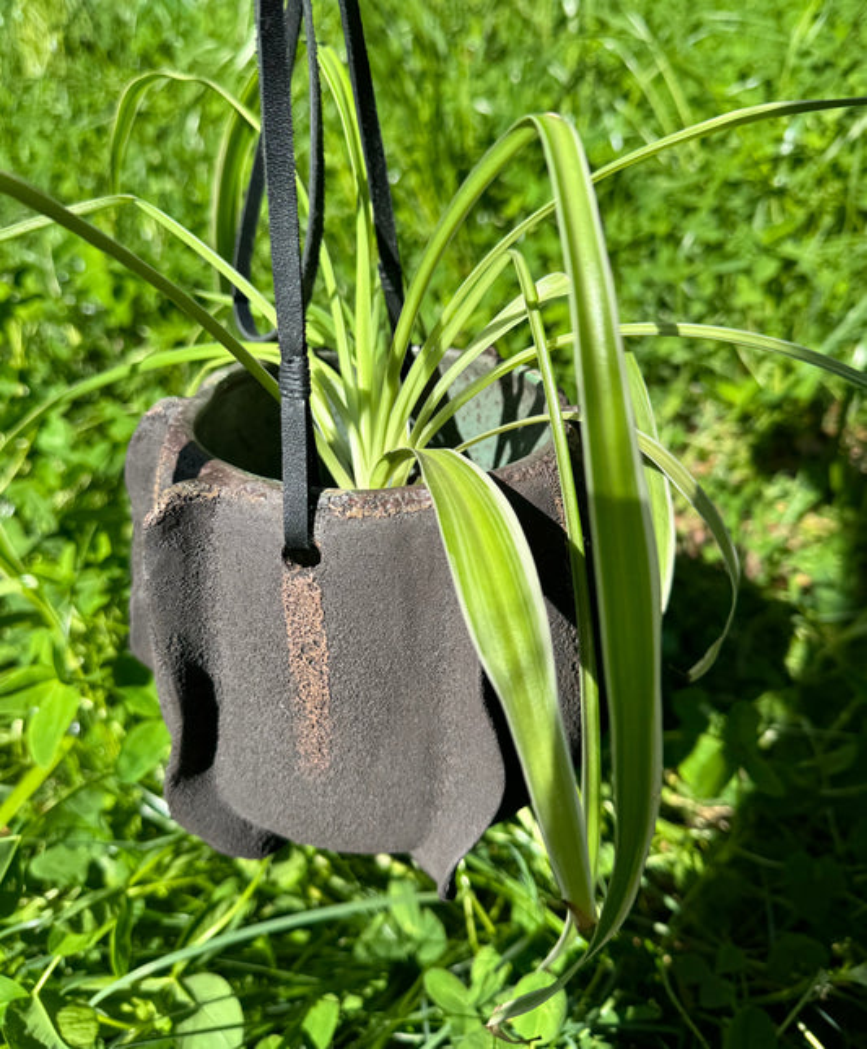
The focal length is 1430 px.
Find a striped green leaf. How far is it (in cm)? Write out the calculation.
Position in the image: (514, 654)
Edges: (449, 449), (592, 924)
Span in the image = √((592 - 449)² + (924 - 449)²) = 496 px
Physical span ≈ 10.5 cm
Distance = focal length × physical span / span in the image = 1430 × 10.5 / 496 = 30.3 cm
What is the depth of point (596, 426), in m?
0.272
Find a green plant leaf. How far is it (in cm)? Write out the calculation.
Position in the image: (607, 537)
Edges: (562, 121), (614, 934)
Span in the image = √((614 - 562)² + (934 - 121)²) = 815 px
Physical span ≈ 15.9 cm
Distance = focal length × physical span / span in the image = 1430 × 15.9 / 815 = 27.9 cm
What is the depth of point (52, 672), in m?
0.442
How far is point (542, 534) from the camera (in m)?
0.354
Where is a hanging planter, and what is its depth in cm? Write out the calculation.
Position in the image: (327, 638)
Edges: (200, 394), (449, 882)
Span in the image = √((449 - 200)² + (882 - 394)²) = 548 px
Physical span ≈ 13.8 cm
Distance = focal length × physical span / span in the image = 1430 × 13.8 / 548 = 36.0 cm
